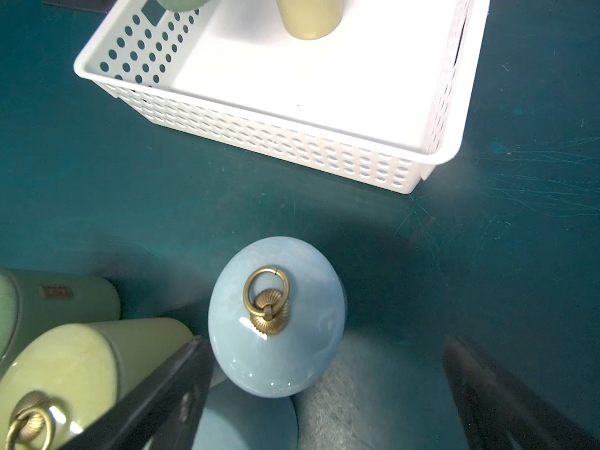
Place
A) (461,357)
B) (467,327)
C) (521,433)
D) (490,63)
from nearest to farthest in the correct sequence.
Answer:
(521,433) → (461,357) → (467,327) → (490,63)

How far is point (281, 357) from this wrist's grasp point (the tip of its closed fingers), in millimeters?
52

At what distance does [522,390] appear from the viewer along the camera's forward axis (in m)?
0.062

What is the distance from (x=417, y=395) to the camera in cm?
19.8

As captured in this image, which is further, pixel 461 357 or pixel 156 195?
pixel 156 195

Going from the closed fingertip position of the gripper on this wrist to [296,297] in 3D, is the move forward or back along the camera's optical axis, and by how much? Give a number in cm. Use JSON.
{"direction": "forward", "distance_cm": 4.9}

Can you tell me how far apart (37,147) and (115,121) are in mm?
102

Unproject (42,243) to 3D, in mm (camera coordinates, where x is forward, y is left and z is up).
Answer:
(304, 278, -18)

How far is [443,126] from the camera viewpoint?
0.180 m

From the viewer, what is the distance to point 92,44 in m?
0.251

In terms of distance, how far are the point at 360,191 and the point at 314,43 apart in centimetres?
19.5

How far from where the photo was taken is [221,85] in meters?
0.319

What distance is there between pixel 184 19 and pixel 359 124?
0.252 meters

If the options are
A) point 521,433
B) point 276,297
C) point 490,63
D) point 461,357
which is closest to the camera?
point 521,433

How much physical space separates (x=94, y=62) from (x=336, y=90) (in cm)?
23.9

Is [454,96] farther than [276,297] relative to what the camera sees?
Yes

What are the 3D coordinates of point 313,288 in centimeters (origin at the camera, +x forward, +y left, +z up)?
(14.8, -0.9, -3.4)

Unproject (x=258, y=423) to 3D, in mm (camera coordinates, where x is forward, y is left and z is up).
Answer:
(157, 23, -109)

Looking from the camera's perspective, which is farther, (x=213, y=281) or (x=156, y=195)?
(x=156, y=195)

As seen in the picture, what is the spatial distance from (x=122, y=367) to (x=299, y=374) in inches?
4.28

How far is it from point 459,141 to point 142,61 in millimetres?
331

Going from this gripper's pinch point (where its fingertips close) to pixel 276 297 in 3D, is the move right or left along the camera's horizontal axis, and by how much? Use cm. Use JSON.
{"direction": "left", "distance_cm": 2.2}

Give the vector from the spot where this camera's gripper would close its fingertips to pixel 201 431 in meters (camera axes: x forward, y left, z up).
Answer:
(0.042, 0.059, -0.052)

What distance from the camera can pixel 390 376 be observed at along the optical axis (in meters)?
0.205

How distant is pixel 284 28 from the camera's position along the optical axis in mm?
325

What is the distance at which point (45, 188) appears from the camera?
0.324 meters

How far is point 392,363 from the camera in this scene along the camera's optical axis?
0.678 feet
